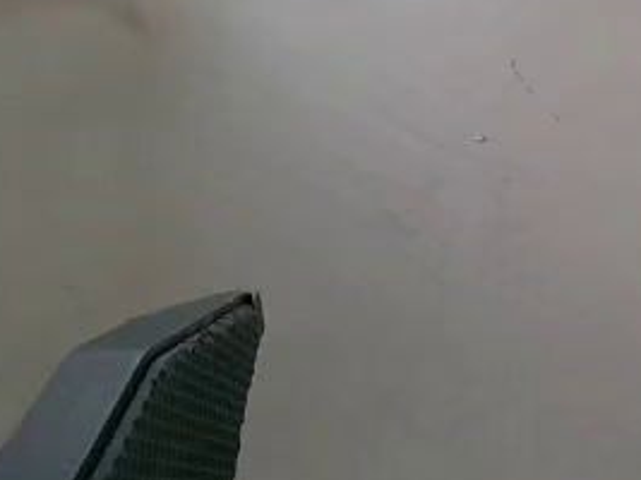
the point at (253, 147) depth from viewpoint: 18.0 centimeters
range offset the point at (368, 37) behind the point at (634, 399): 5.2 centimeters
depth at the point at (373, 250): 16.8 centimeters
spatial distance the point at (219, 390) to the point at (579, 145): 12.5 centimeters
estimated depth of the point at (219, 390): 9.3 centimeters
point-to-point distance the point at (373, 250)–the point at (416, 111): 3.9 centimeters
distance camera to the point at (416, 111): 19.3 centimeters
